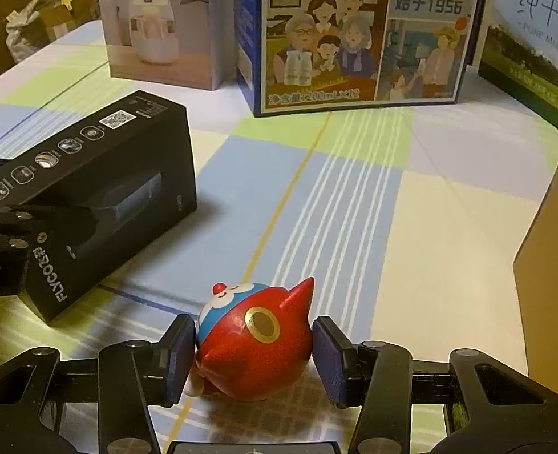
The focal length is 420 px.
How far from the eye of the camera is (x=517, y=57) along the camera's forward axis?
1.393ft

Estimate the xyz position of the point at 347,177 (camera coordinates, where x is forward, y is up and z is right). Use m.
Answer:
(0.318, 0.037, 0.052)

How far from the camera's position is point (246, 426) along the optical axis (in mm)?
181

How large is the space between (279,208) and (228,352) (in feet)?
0.572

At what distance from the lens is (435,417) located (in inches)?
6.98

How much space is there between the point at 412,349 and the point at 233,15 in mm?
338

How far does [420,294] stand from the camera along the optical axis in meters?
0.241

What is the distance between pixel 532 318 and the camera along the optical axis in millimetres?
210

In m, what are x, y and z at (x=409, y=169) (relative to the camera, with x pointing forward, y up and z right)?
(0.330, 0.046, 0.105)

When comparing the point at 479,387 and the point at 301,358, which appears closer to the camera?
the point at 479,387

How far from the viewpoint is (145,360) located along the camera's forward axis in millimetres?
98

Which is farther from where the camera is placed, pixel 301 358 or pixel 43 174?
pixel 43 174

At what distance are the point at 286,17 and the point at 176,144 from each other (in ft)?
0.517

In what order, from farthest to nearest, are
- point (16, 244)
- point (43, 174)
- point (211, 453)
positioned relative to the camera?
1. point (43, 174)
2. point (16, 244)
3. point (211, 453)

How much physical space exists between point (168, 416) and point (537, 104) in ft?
1.600

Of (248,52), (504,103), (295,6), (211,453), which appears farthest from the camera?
(504,103)

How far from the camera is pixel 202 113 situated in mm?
379

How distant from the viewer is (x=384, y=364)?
8.7 centimetres

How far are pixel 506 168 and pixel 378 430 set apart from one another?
1.127ft

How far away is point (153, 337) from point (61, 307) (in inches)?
2.24

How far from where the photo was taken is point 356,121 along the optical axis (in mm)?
380

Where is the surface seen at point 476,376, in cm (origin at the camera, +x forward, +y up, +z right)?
(7.8, -3.1, 4.1)
